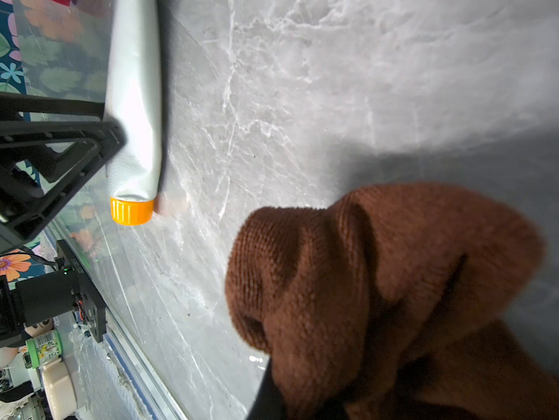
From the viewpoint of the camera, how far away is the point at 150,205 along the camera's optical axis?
189mm

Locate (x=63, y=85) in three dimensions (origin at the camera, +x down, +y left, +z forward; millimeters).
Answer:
(-149, 276, 309)

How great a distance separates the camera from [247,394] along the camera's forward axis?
0.538 ft

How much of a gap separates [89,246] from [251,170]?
35.8cm

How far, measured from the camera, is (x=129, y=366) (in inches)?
12.35

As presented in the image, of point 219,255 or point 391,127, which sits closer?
point 391,127

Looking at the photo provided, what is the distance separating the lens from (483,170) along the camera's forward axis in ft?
0.220

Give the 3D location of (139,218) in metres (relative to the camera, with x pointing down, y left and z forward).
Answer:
(0.006, 0.107, 0.186)

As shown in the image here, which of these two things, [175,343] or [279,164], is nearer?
[279,164]

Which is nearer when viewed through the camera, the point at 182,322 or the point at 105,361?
the point at 182,322

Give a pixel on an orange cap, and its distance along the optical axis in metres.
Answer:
(131, 211), 0.180 metres

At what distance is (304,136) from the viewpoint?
102 mm

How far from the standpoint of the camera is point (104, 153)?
0.160 meters

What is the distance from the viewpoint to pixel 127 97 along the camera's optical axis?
0.151 m

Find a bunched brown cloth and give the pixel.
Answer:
(379, 291)

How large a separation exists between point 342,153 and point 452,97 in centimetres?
3.8

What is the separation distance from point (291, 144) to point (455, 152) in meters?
0.062

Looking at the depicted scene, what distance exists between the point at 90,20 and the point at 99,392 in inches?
21.36

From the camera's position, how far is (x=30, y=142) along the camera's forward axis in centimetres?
14.5
